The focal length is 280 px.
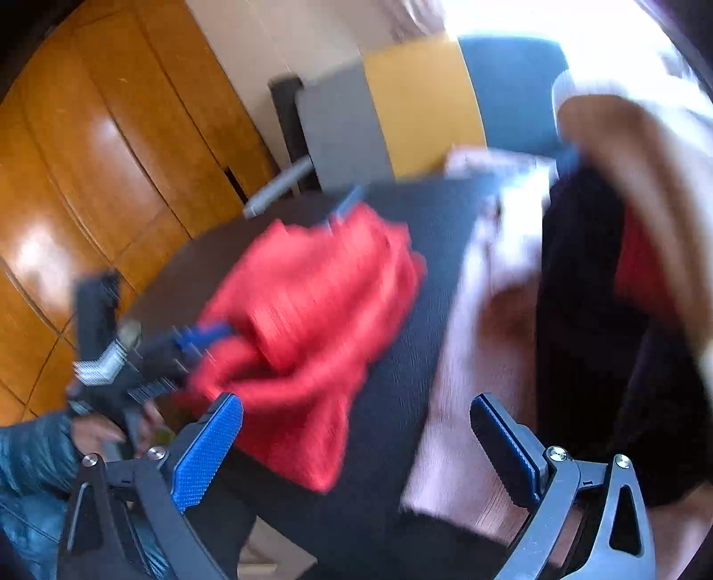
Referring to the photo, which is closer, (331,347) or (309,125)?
(331,347)

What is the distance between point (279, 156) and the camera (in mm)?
1405

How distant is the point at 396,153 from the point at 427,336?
92.9 cm

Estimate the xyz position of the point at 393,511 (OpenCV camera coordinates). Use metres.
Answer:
(0.026, 0.144, 0.162)

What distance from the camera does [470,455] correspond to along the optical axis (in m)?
0.164

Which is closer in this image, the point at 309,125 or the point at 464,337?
the point at 464,337

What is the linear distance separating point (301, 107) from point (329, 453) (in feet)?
4.216

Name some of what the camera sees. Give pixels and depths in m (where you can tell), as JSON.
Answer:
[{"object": "pink knit", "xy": [473, 357], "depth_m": 0.212}, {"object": "blue sleeve", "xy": [36, 455]}]

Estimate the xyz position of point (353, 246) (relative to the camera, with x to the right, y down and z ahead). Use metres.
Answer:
(-0.003, -0.056, 0.226)

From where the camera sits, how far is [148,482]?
47mm

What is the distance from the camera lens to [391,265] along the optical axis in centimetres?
24.4

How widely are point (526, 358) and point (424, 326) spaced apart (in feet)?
0.338

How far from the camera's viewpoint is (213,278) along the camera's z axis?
0.564m

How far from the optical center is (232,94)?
1.082m

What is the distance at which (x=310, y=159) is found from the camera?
3.603 ft

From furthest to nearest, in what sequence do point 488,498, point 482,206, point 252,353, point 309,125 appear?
1. point 309,125
2. point 482,206
3. point 252,353
4. point 488,498

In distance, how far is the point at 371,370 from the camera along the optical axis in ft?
0.828

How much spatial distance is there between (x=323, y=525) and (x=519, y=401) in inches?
7.01
